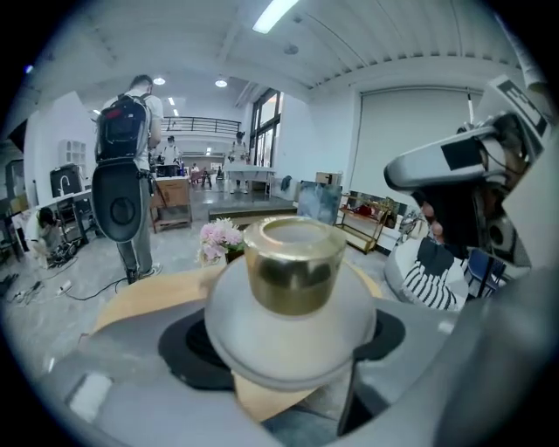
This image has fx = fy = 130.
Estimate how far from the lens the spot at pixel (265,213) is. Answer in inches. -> 90.3 in.
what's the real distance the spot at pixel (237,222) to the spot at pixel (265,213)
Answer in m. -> 0.573 m.
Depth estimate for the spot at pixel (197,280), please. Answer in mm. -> 382 mm.
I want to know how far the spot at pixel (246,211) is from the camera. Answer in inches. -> 83.2 in.
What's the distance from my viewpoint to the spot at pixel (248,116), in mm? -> 4651 mm.
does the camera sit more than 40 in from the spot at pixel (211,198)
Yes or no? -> Yes.
